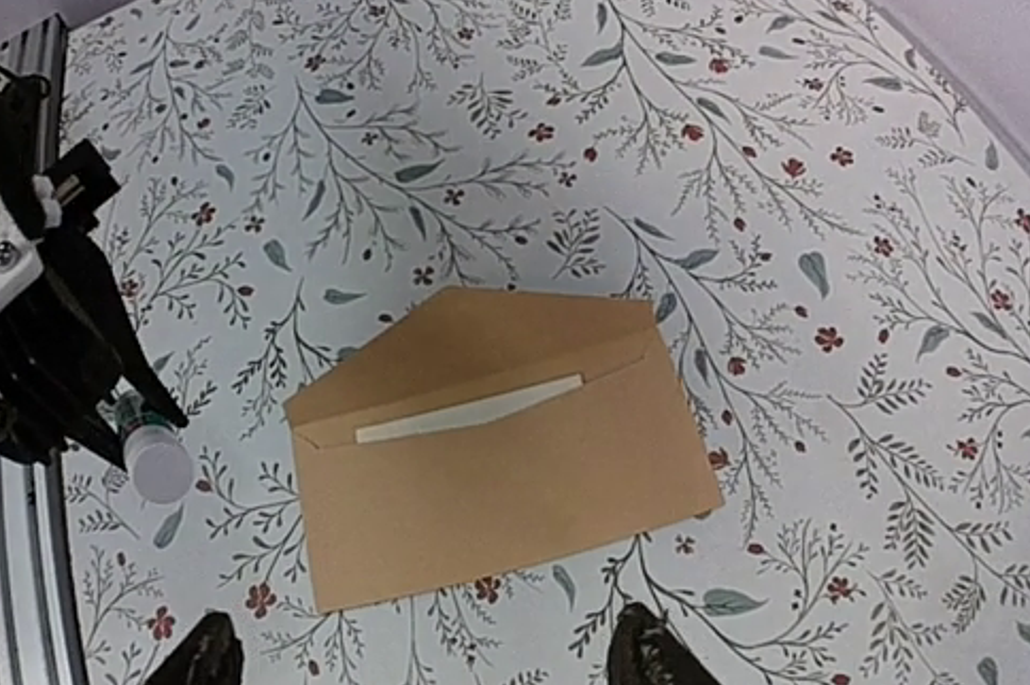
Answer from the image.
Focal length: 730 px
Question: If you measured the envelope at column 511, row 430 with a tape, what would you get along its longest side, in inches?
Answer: About 9 inches.

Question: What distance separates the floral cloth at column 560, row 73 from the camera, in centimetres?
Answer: About 52 centimetres.

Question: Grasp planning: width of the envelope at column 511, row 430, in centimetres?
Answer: About 15 centimetres.

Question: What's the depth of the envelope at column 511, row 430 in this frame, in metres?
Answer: About 0.38 metres.

